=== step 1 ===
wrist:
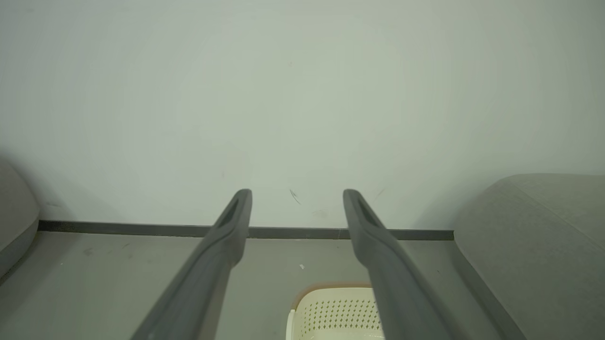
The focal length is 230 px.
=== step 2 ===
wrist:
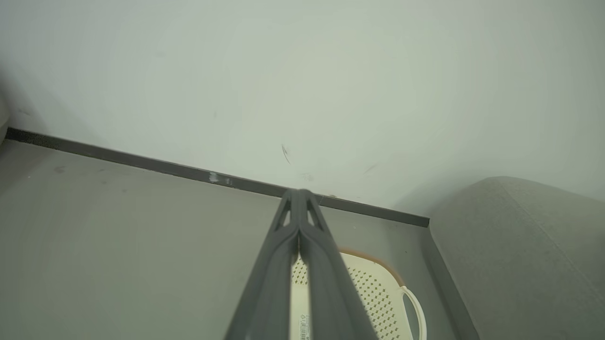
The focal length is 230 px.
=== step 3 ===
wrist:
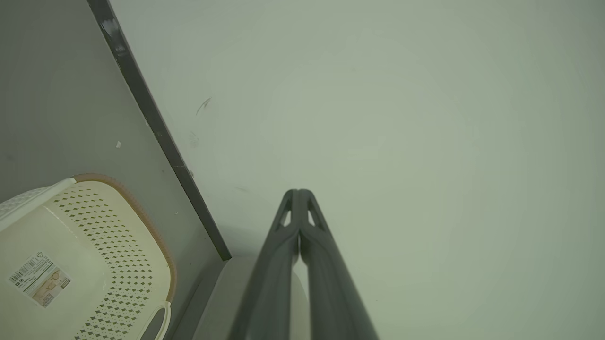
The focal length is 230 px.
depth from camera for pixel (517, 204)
0.569 m
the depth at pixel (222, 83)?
0.508 m
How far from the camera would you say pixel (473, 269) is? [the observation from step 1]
0.561 m
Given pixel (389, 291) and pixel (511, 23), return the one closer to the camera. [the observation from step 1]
pixel (389, 291)
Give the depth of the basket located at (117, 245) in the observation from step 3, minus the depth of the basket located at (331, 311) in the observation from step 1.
-0.066 m
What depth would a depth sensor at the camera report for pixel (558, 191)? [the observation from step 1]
0.443 m
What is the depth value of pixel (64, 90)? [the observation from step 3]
0.380 m
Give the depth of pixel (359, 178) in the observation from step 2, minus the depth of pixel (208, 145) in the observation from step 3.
0.093 m
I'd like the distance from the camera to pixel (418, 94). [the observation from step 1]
0.531 m
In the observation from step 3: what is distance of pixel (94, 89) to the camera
0.438 m
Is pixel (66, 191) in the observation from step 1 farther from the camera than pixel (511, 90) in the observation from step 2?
yes
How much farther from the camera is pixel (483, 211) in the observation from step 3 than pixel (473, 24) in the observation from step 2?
0.160 m
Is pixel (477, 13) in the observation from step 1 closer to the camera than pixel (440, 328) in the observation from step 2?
yes
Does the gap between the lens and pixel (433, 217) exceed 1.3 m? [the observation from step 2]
no
